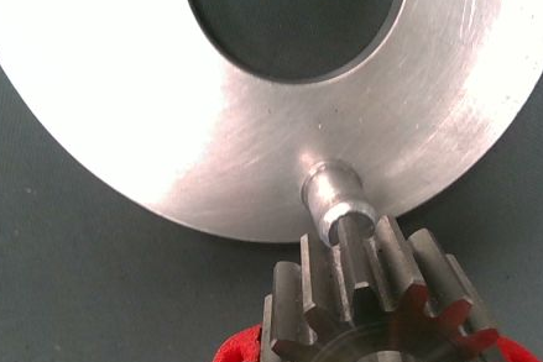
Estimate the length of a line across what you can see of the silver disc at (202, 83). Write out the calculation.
Real span ≈ 13.1 cm
Edge pixels: (12, 83), (534, 83)
Apparent span = 534 - 12 = 522 px
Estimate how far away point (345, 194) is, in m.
0.110
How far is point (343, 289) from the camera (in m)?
0.079
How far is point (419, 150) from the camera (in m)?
0.134
